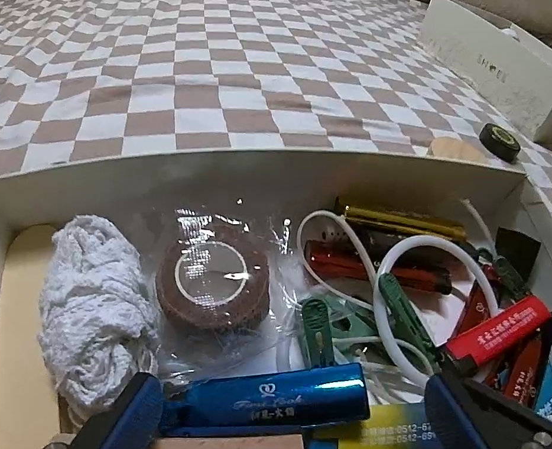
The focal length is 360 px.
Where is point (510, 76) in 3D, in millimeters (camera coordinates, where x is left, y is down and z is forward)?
(-330, -228, 417)

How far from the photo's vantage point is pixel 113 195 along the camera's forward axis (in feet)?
0.480

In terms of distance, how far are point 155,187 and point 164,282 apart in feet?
0.138

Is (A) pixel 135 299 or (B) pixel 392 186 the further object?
(B) pixel 392 186

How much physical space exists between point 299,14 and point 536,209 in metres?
0.503

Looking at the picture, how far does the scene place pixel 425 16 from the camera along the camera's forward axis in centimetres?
53.6

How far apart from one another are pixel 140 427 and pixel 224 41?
0.428 metres

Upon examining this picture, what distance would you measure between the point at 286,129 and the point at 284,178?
12.8cm

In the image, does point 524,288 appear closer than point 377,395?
No

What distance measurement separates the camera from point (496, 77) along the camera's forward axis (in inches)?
17.34

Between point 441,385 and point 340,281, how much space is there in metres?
0.081

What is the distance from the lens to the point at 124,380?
0.327 feet

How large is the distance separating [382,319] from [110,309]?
107mm

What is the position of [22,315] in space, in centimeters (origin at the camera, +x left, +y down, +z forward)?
(11.0, 3.4, 12.5)

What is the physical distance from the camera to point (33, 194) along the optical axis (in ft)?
0.440

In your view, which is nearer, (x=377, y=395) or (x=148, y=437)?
(x=148, y=437)

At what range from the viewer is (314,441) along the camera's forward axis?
11.5cm

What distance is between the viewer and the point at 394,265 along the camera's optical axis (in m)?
0.171

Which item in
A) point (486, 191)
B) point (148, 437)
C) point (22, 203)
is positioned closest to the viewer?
point (148, 437)

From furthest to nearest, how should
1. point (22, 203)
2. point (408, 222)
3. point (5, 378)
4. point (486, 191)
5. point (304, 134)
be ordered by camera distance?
point (304, 134) → point (486, 191) → point (408, 222) → point (22, 203) → point (5, 378)

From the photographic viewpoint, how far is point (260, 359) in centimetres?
14.4

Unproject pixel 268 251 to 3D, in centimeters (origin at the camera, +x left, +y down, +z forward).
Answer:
(0.4, 1.2, 16.0)

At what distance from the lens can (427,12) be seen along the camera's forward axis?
52.8cm
